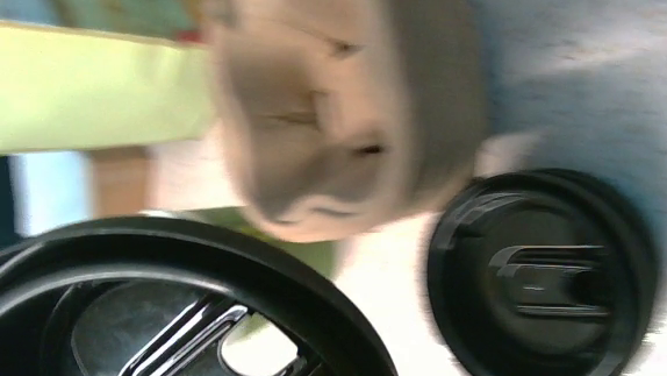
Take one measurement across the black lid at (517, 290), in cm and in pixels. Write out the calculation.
True size: about 8.5 cm
Edge pixels: (429, 290), (654, 290)
Apparent size = 654 - 429 = 225 px
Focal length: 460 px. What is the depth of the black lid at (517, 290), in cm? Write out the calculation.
Depth = focal length * true size / apparent size = 460 * 8.5 / 225 = 17.4 cm
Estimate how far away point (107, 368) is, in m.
0.100
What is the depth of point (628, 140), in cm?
18.7
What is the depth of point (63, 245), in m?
0.071
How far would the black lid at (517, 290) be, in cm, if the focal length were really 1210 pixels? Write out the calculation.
Depth = focal length * true size / apparent size = 1210 * 8.5 / 225 = 45.7 cm
